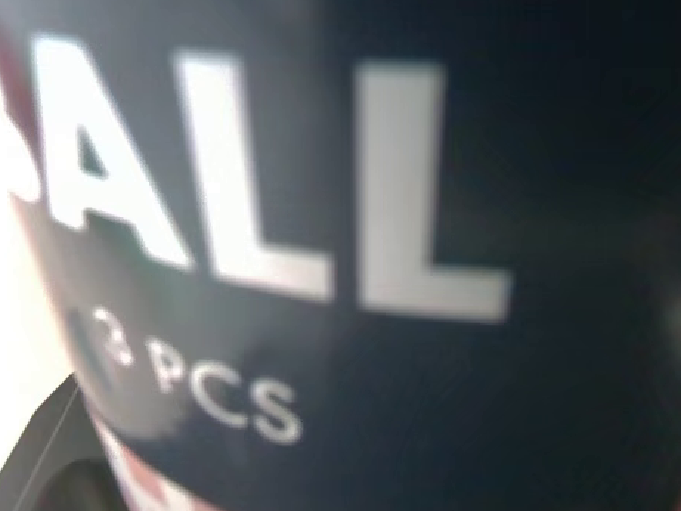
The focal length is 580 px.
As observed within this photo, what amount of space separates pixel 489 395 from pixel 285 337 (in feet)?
0.073

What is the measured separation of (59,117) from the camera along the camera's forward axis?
6.3 centimetres

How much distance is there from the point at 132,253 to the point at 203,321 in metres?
0.011

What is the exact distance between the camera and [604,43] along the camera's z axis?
0.046 metres

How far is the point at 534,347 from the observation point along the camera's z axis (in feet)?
0.188

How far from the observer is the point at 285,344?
0.212 ft

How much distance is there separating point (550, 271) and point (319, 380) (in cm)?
2.7

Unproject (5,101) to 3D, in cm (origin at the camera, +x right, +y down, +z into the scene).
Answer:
(-3.8, -1.8, 6.6)

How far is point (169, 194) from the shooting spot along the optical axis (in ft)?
0.200

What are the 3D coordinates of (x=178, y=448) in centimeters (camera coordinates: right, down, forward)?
(-2.3, 2.7, 8.1)

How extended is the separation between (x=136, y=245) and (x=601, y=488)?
0.059 metres

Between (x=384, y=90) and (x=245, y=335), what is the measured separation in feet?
0.103

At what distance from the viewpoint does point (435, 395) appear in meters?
0.062

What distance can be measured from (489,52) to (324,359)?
0.035 m

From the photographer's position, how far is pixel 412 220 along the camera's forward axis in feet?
0.179

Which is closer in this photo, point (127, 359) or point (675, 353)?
point (675, 353)

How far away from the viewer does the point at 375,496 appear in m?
0.071

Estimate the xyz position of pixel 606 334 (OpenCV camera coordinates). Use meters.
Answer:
(0.025, 0.008, 0.056)

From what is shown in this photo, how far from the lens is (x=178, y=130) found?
5.7 centimetres
